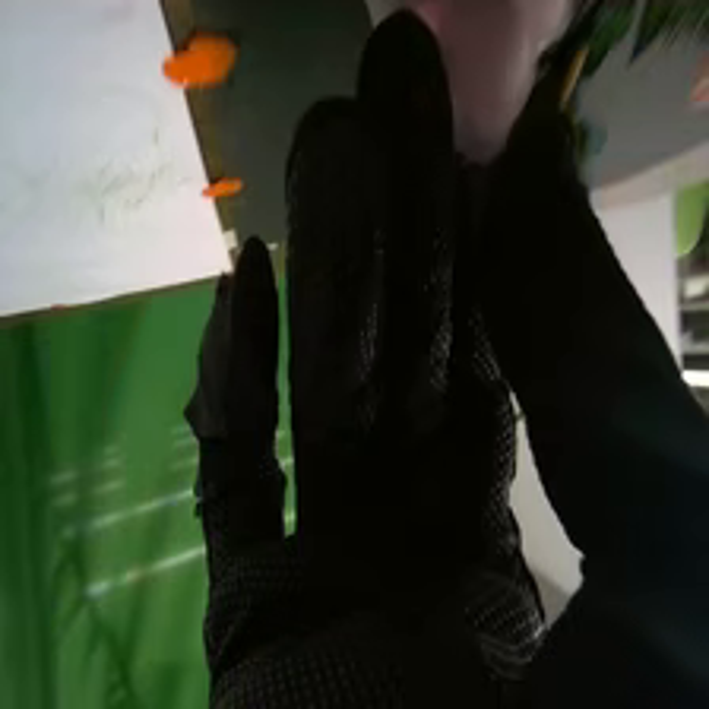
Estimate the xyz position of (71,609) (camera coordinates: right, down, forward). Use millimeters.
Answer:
(-931, 470, 1150)

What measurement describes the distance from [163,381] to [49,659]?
59.1 centimetres

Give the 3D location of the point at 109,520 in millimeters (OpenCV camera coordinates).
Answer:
(-832, 317, 1185)

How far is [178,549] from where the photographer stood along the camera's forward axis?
124.6 centimetres

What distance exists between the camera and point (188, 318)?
124.1 centimetres

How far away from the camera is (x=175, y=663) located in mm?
1237

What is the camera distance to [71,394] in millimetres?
1146

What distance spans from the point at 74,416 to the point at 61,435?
4.7cm

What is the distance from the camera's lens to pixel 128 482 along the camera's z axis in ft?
3.944

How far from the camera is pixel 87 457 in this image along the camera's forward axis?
1.164m

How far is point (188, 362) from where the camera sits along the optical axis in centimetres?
124.7

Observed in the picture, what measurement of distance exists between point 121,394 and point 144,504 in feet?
0.737

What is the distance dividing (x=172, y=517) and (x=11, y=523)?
43.2 cm

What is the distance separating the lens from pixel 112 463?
118.7 cm

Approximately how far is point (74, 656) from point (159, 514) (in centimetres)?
34.8

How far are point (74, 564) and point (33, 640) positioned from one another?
0.155 m

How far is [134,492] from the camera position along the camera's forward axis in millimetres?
1208

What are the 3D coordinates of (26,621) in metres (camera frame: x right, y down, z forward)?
(-1.028, 0.472, 1.104)
